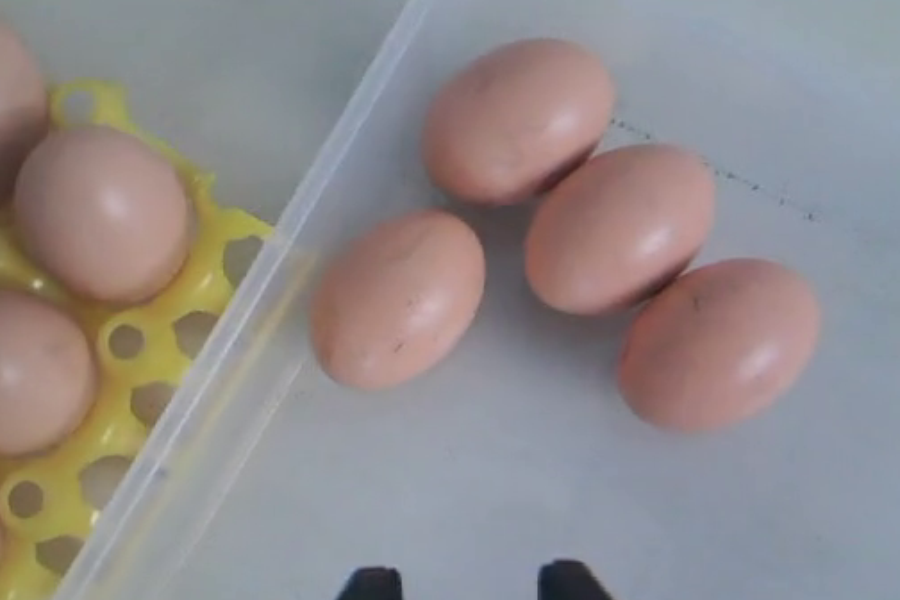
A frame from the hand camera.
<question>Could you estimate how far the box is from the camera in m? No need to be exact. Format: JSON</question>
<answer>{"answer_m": 0.26}</answer>
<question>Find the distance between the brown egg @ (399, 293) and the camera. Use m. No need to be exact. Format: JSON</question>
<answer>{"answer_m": 0.24}</answer>
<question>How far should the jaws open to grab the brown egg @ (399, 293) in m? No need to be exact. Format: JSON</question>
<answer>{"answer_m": 0.06}</answer>
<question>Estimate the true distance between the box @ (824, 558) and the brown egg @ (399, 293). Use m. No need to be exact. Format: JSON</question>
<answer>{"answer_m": 0.15}</answer>
